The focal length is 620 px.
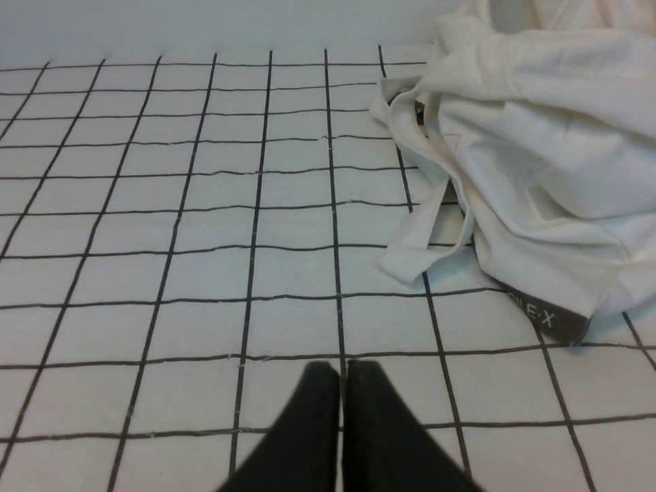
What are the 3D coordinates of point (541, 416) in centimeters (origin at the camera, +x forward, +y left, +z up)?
(26.6, -9.2, -7.4)

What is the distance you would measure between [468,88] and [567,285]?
4.32 inches

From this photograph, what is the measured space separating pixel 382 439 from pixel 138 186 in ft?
1.140

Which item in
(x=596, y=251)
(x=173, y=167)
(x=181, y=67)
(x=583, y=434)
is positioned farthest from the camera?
(x=181, y=67)

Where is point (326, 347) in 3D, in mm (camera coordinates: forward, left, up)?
(297, 0, -49)

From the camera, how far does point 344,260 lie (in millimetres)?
343

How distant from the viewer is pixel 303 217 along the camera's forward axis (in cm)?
37.4

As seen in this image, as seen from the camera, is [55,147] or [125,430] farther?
[55,147]

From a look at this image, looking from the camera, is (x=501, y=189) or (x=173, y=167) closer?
(x=501, y=189)

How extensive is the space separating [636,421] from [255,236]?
21.5cm

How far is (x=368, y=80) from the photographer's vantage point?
1.662 ft

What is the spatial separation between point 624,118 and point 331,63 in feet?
0.964

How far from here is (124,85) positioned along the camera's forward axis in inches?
19.86

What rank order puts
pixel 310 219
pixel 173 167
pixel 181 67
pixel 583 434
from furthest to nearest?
pixel 181 67 > pixel 173 167 > pixel 310 219 > pixel 583 434

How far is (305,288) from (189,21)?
1.023 ft

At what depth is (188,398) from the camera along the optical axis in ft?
0.906

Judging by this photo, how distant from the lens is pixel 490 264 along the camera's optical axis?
318 mm

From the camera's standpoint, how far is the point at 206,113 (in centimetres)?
47.0

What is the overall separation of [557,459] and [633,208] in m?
0.136

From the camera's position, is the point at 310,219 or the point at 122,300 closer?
the point at 122,300

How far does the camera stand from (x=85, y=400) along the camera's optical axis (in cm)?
27.6

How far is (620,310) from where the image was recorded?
29.4 centimetres

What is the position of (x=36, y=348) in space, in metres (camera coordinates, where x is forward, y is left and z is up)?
(0.299, 0.141, -0.049)
